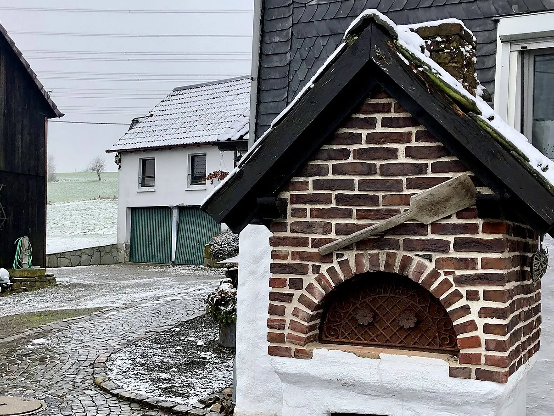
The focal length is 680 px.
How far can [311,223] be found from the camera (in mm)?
4120

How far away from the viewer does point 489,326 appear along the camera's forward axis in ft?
11.9

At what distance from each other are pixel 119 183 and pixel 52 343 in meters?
18.7

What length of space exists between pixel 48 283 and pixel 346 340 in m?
15.4

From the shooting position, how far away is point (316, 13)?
264 inches

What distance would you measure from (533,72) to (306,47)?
203 centimetres

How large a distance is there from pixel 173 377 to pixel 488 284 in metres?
5.39

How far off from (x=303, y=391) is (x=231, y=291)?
18.9 ft

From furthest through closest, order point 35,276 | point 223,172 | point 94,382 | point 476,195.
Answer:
point 223,172 > point 35,276 > point 94,382 > point 476,195

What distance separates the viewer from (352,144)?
4057 mm

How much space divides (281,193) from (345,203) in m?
0.42

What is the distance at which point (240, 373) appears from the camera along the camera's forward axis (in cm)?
670

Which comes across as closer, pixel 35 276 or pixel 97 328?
pixel 97 328

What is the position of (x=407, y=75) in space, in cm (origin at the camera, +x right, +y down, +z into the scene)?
(70, -71, 380)

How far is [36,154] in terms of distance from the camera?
66.7 feet

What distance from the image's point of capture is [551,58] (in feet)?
19.5

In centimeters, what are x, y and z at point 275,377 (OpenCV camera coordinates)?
(-1, 164, 646)

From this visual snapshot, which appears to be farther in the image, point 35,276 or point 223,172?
point 223,172

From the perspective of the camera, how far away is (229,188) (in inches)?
165

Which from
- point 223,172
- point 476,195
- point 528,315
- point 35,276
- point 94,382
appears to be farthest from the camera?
point 223,172

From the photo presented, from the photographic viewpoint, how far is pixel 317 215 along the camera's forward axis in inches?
162

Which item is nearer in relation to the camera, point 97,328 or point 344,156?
point 344,156

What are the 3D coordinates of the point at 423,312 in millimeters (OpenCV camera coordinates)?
(862, 622, 4036)
